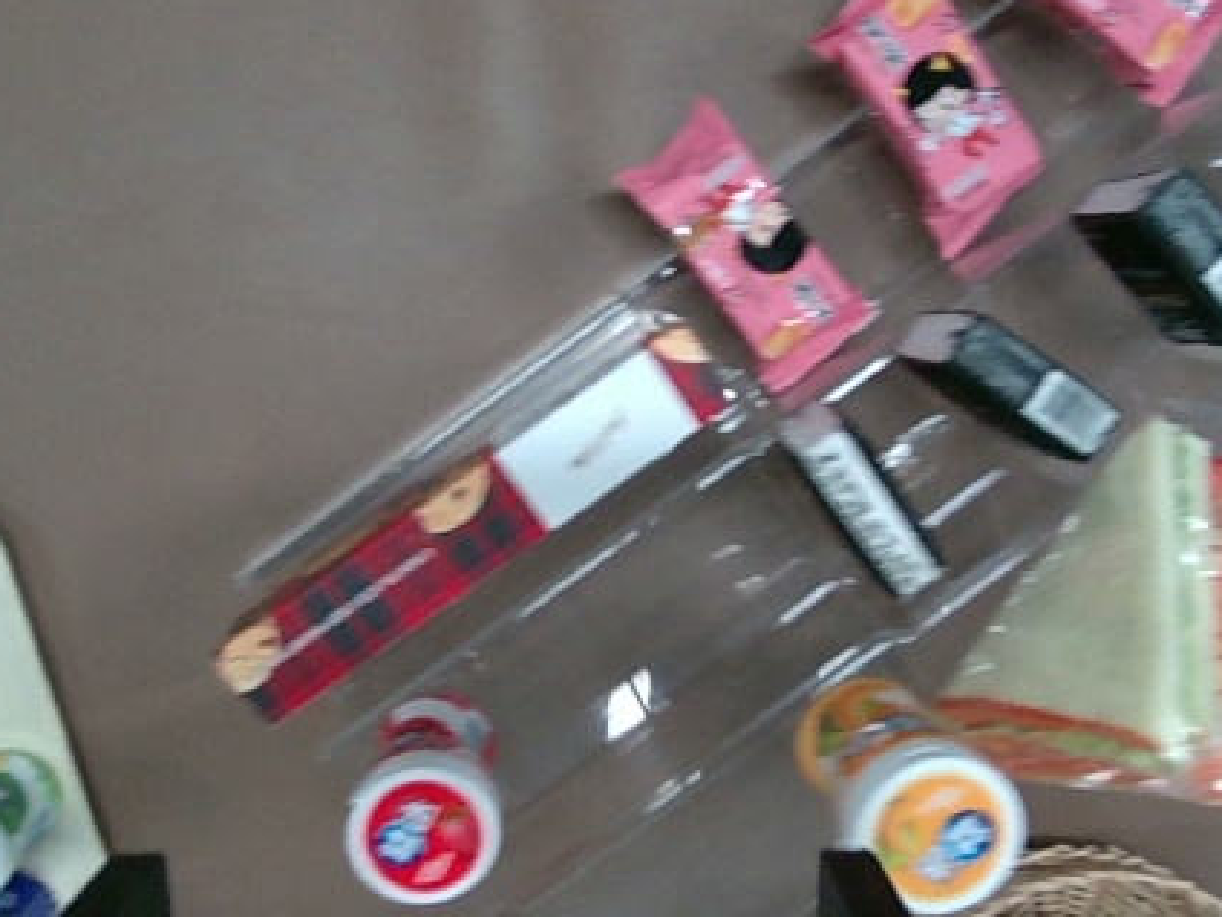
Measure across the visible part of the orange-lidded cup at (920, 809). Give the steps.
Real size ≈ 8.9 cm
Endpoints: (808, 713), (1002, 880)
Size in the image = √((1002 - 808)² + (880 - 713)²) = 256 px
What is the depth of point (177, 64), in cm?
52.2
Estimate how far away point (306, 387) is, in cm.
54.8
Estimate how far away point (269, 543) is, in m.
0.559
